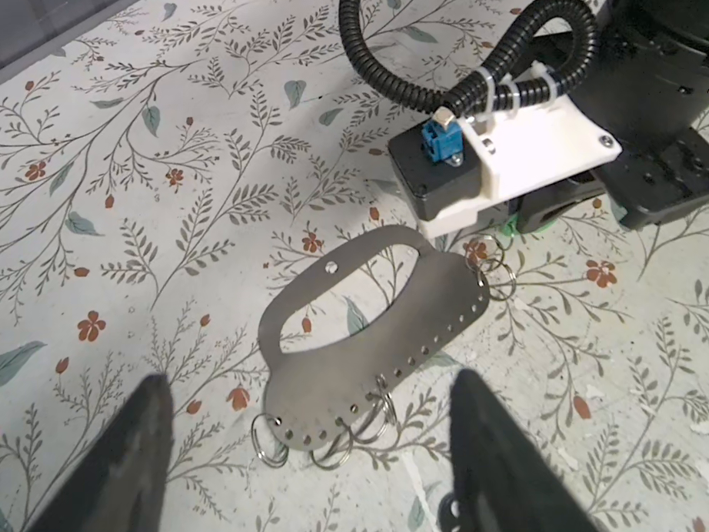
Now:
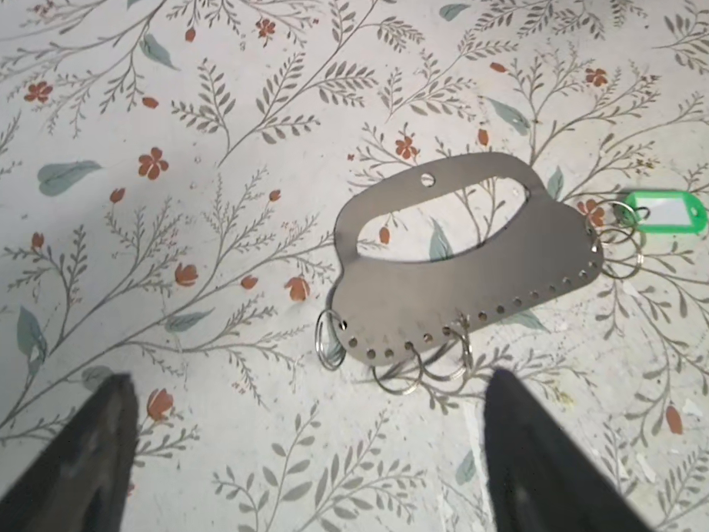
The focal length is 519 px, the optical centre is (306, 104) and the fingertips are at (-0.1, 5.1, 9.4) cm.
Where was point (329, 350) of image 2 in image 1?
[270, 449]
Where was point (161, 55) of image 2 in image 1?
[85, 227]
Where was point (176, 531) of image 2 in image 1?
out of view
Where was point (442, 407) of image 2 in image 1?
[384, 464]
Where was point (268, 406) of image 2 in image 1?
[229, 517]
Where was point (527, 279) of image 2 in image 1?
[429, 327]
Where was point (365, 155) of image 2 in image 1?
[278, 260]
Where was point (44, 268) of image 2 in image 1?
[1, 456]
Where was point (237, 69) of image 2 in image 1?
[155, 219]
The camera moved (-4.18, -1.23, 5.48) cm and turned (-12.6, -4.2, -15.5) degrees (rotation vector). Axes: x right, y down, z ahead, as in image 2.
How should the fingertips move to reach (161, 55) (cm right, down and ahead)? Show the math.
Same point in image 1: (85, 227)
Lens distortion: small
With the camera's turn undone = (85, 227) rotated by (12.6, 4.2, 15.5) degrees = (123, 55)
Shift in x = 123 - 161 = -38 px
Pixels from centre = 123 - 306 = -183 px
Depth = (focal length * move right - pixels from centre * move ahead) / shift = (519 * (-4.18) - (-183) * 5.48) / (-38) = (-2169.42 - (-1002.84)) / (-38) = -1166.58 / (-38) = 30.7 cm
Right of the camera ~ -8.6 cm
Down from the camera ~ -2.7 cm
Offset = (right, down, depth) - fingertips = (-8.6, -2.7, 30.7) - (-0.1, 5.1, 9.4) = (-8.5, -7.8, 21.3) cm
Between the fingers? no
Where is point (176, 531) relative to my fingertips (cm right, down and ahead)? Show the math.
Same point in image 1: out of view, so can't triangulate
Depth by eye ~ 20.9 cm
Right of the camera ~ -5.3 cm
Down from the camera ~ 16.1 cm
Offset = (right, down, depth) - fingertips = (-5.3, 16.1, 20.9) - (-0.1, 5.1, 9.4) = (-5.2, 11.0, 11.5) cm
Between the fingers? no
